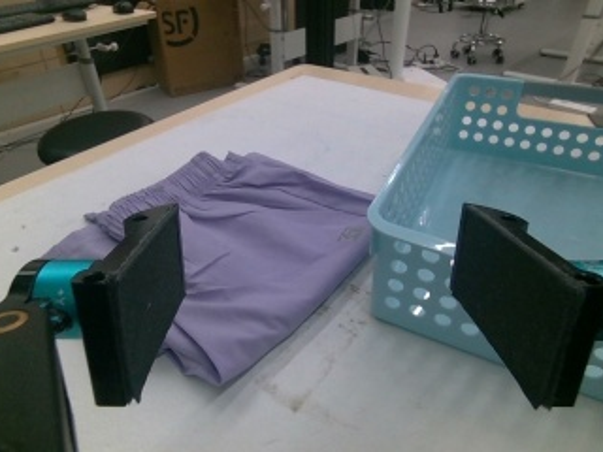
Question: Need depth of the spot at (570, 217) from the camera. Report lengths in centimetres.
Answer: 36.5 centimetres

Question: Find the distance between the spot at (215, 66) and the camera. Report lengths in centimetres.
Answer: 254.8 centimetres

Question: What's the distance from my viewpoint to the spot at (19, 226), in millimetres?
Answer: 358 millimetres

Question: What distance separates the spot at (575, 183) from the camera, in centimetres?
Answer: 40.9 centimetres

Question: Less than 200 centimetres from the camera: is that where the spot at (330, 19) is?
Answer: yes

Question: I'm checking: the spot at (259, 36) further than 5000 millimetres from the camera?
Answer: no

